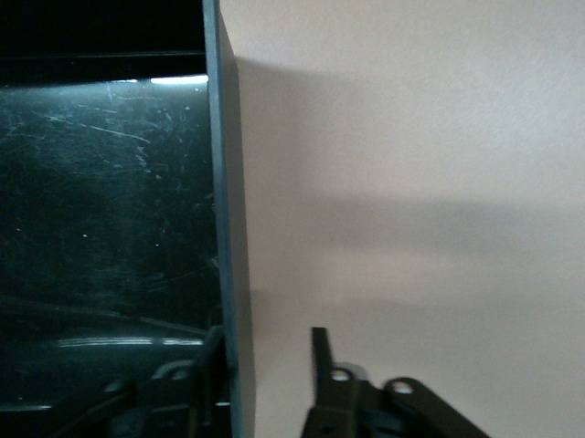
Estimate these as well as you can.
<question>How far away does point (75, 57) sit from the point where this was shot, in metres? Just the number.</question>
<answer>0.184</answer>
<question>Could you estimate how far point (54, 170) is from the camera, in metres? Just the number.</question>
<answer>0.198</answer>
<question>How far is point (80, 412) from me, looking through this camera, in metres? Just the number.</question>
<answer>0.098</answer>
